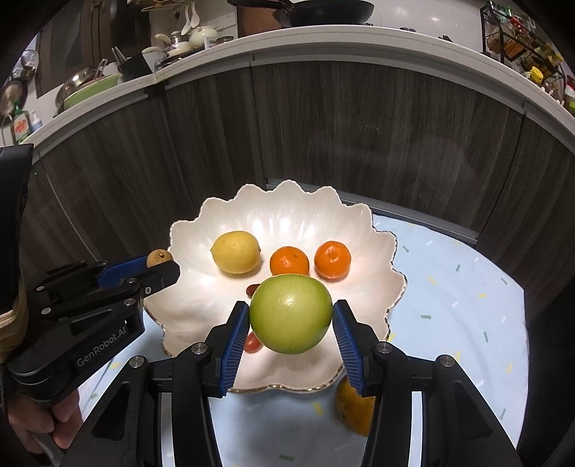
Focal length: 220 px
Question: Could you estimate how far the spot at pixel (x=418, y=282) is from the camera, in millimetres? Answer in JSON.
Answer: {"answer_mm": 262}

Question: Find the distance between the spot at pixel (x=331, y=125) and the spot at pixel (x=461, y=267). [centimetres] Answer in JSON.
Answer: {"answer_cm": 36.7}

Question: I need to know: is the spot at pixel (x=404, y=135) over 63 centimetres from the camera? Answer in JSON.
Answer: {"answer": false}

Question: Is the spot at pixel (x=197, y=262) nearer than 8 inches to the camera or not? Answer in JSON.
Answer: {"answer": false}

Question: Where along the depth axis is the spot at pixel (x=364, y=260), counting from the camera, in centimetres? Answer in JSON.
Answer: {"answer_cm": 26.1}

